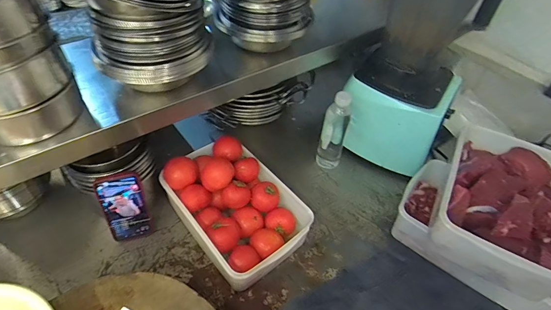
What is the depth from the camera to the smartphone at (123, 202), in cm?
64.1
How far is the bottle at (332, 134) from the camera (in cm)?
79.4
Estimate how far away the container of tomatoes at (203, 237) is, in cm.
67.2
